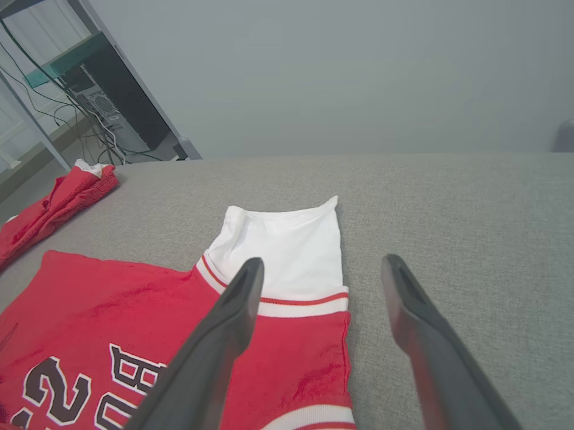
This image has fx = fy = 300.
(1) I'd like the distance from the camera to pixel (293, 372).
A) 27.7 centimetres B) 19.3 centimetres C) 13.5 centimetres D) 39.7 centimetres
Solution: B
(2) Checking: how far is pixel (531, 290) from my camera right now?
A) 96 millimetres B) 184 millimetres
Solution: B
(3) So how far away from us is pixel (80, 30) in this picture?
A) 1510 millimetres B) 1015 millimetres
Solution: A
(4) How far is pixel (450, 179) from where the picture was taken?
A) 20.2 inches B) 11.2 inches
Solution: B
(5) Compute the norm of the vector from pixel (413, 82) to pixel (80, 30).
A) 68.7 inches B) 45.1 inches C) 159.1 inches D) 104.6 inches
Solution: A
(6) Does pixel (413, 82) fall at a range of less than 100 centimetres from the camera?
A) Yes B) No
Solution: A
